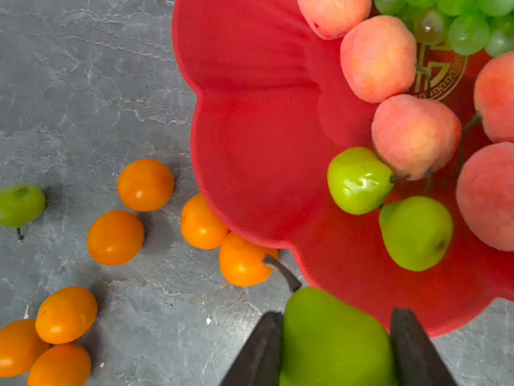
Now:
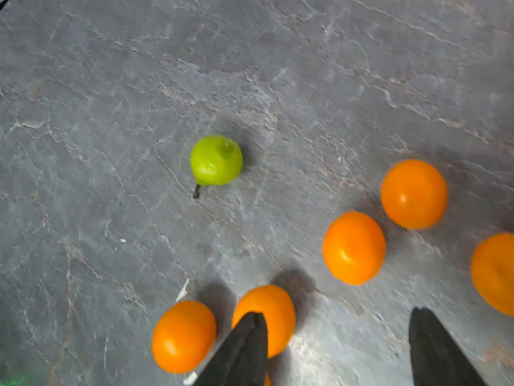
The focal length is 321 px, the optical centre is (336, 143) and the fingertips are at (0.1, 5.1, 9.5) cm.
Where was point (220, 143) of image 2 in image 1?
[12, 191]
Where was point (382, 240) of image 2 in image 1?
[139, 226]
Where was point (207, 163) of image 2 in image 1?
out of view
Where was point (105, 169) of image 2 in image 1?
out of view
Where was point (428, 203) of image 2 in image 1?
[156, 188]
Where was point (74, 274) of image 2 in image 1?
out of view
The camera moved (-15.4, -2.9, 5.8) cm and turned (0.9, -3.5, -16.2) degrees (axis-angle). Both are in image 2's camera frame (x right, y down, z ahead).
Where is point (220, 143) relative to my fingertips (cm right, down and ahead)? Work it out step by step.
Match in image 1: (12, 191)
Lens distortion: small
Without the rotation = (12, 191) rotated by (-0.9, 3.5, 16.2) degrees = (48, 109)
Disparity in x = 48 - 220 = -172 px
Pixels from centre = 48 - 336 = -288 px
Depth = (focal length * move right - pixels from centre * move ahead) / disparity = (321 * (-15.4) - (-288) * 5.8) / (-172) = (-4943.4 - (-1670.4)) / (-172) = -3273 / (-172) = 19.0 cm
Right of the camera = (x - centre x) * depth / focal length = (220 - 336) * 19.0 / 321 = -6.9 cm
Down from the camera = (y - centre y) * depth / focal length = (143 - 143) * 19.0 / 321 = 0.0 cm
From the fingertips = (right, down, depth) - fingertips = (-6.9, 0.0, 19.0) - (0.1, 5.1, 9.5) = (-7.0, -5.1, 9.5) cm
Between the fingers? no
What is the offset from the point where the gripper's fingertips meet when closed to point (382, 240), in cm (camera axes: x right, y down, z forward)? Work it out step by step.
Match in image 1: (139, 226)
Lens distortion: small
Without the rotation = (139, 226) rotated by (-0.9, 3.5, 16.2) degrees = (149, 175)
Disparity in x = 149 - 382 = -233 px
Pixels from centre = 149 - 336 = -187 px
Depth = (focal length * move right - pixels from centre * move ahead) / disparity = (321 * (-15.4) - (-187) * 5.8) / (-233) = (-4943.4 - (-1084.6)) / (-233) = -3858.8 / (-233) = 16.6 cm
Right of the camera ~ 2.4 cm
Down from the camera ~ 4.7 cm
From the fingertips = (right, down, depth) - fingertips = (2.4, 4.7, 16.6) - (0.1, 5.1, 9.5) = (2.3, -0.4, 7.1) cm
Between the fingers? no
